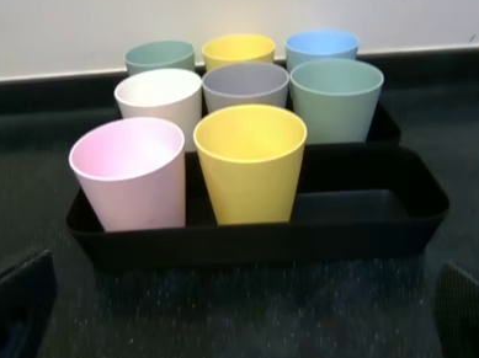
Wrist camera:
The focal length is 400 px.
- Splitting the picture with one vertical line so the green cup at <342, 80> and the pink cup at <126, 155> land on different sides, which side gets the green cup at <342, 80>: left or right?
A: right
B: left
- A
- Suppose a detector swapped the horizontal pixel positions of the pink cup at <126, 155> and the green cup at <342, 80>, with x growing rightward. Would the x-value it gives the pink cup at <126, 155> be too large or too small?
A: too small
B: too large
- B
